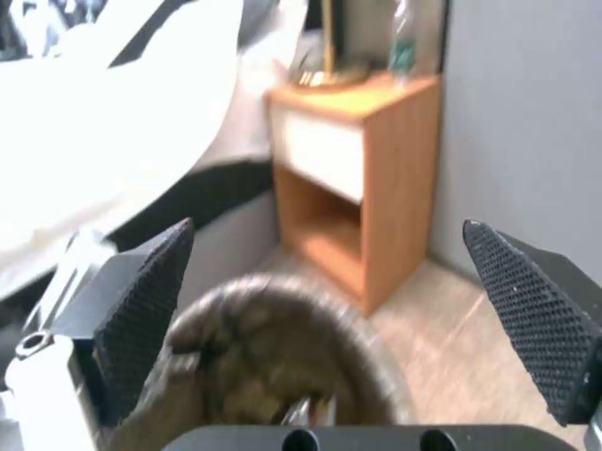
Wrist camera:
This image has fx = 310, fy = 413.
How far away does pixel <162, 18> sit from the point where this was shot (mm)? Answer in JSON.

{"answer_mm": 692}

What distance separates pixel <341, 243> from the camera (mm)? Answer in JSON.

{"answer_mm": 1016}

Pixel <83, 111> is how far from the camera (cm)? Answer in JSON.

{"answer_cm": 61.4}

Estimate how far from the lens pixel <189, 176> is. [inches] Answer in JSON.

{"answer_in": 31.4}

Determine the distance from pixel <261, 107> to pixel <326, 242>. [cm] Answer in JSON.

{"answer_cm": 38.7}

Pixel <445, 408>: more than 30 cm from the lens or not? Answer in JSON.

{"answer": true}

